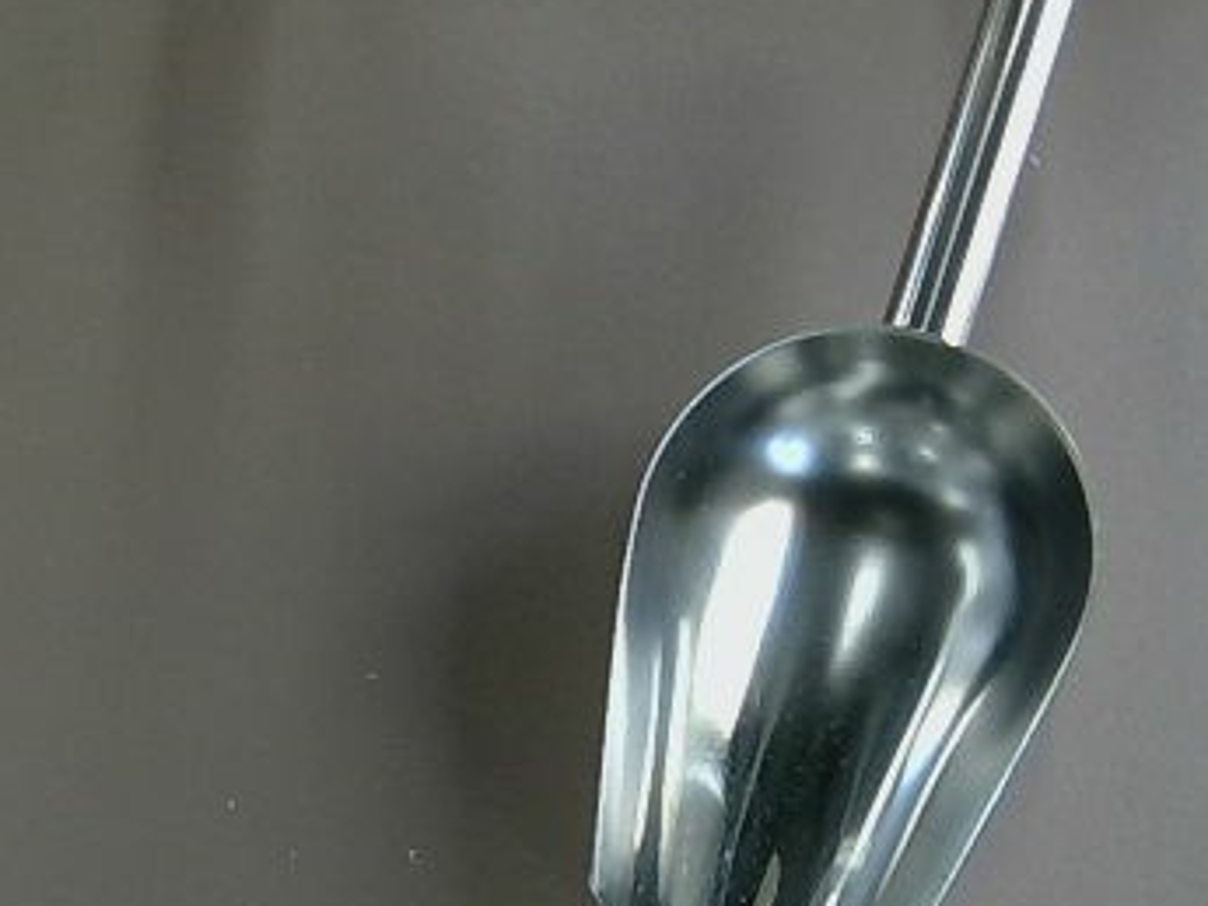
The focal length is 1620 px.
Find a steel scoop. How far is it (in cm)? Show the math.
Position in the image: (866, 529)
Edge pixels: (700, 393), (1089, 523)
Size in the image = sqrt((1089 - 700)**2 + (523 - 393)**2) = 410 px
Physical size ~ 8.5 cm
Distance from the camera = focal length * physical size / size in the image = 1620 * 8.5 / 410 = 33.6 cm
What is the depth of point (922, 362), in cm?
33.6
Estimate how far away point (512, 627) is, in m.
0.377
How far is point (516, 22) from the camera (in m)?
0.401
